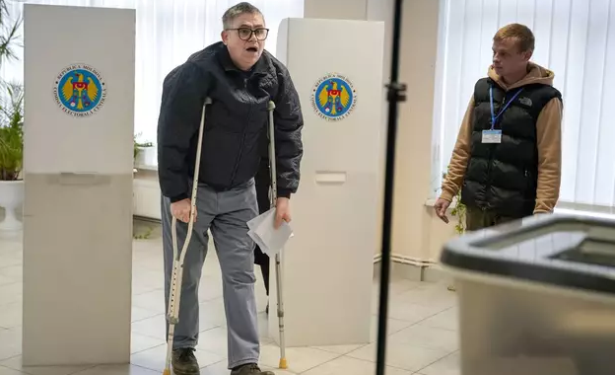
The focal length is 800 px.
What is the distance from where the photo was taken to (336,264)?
3.71m

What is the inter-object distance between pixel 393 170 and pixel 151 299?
3.71 metres

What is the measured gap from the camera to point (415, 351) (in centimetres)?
373

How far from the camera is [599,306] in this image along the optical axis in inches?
40.8

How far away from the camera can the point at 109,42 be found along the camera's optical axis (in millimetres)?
3156

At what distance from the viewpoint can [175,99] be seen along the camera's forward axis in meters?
2.93

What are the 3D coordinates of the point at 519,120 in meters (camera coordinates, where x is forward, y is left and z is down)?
(3.11, -0.83, -0.26)

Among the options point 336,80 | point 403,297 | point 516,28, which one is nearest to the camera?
point 516,28

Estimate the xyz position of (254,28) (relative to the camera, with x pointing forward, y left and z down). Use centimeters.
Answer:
(295, 19, -59)

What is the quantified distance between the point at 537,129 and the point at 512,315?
2.13 metres

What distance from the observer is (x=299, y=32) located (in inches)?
138

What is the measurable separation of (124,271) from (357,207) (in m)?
1.09

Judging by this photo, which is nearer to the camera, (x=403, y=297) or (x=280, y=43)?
(x=280, y=43)

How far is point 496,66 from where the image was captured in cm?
314

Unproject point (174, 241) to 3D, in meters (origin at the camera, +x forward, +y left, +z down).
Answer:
(3.08, 0.51, 0.21)

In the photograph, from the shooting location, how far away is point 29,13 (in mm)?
3073

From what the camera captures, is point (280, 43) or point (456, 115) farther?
point (456, 115)

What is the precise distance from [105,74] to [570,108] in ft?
8.69

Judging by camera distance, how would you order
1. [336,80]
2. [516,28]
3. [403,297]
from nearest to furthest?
1. [516,28]
2. [336,80]
3. [403,297]

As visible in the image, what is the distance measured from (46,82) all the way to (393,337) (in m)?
2.03

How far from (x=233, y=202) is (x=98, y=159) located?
1.95 ft

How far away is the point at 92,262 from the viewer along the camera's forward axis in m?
3.26

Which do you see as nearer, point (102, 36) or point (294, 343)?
point (102, 36)
